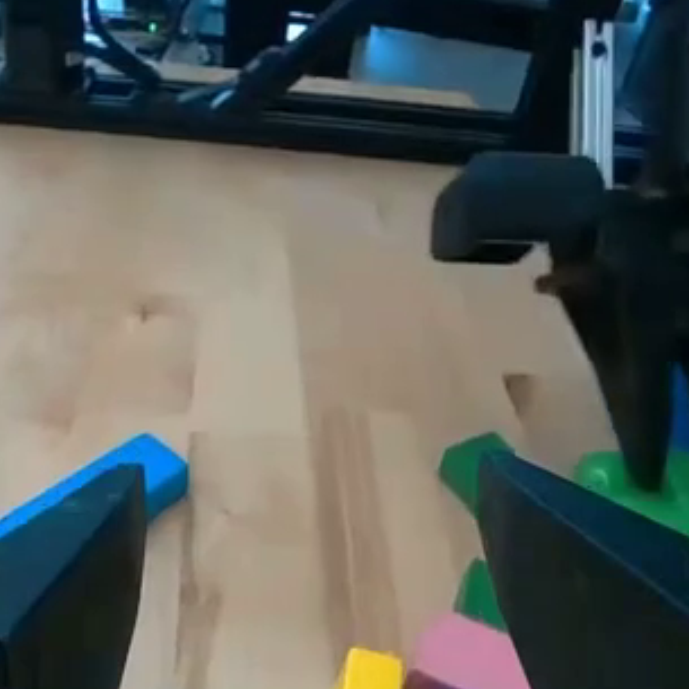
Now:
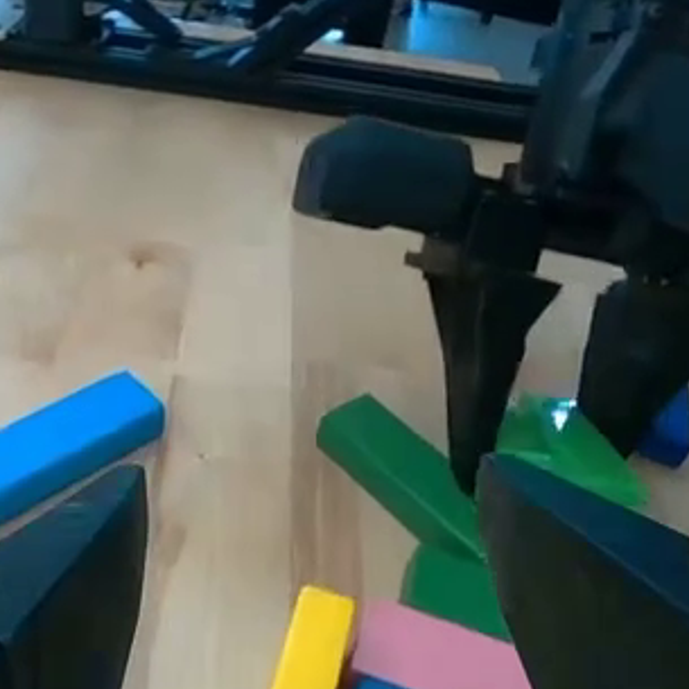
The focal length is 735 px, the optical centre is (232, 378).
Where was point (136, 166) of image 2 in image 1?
[130, 215]
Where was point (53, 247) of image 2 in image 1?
[57, 305]
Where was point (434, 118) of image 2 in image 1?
[416, 149]
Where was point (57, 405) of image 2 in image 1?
[83, 473]
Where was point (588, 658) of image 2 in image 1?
on the gripper
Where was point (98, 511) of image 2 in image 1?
on the gripper
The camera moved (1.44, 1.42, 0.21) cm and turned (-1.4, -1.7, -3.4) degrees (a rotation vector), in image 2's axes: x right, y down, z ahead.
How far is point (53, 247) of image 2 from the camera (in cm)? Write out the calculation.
Same point in image 1: (57, 305)
Lens distortion: small
With the camera's turn undone = (57, 305) rotated by (1.4, 1.7, 3.4) degrees = (85, 278)
Parallax in x = 85 − 53 = 32 px
Pixels from centre = 85 − 232 = -147 px
Depth = (focal length × move right − pixels from centre × move ahead) / parallax = (735 × 1.44 − (-147) × 0.21) / 32 = (1058.4 − (-30.87)) / 32 = 1089.27 / 32 = 34.0 cm
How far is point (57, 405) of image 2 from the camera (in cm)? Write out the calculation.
Same point in image 1: (83, 473)
Lens distortion: small
With the camera's turn undone = (83, 473) rotated by (1.4, 1.7, 3.4) degrees = (101, 446)
Parallax in x = 101 − 57 = 44 px
Pixels from centre = 101 − 232 = -131 px
Depth = (focal length × move right − pixels from centre × move ahead) / parallax = (735 × 1.44 − (-131) × 0.21) / 44 = (1058.4 − (-27.51)) / 44 = 1085.91 / 44 = 24.7 cm
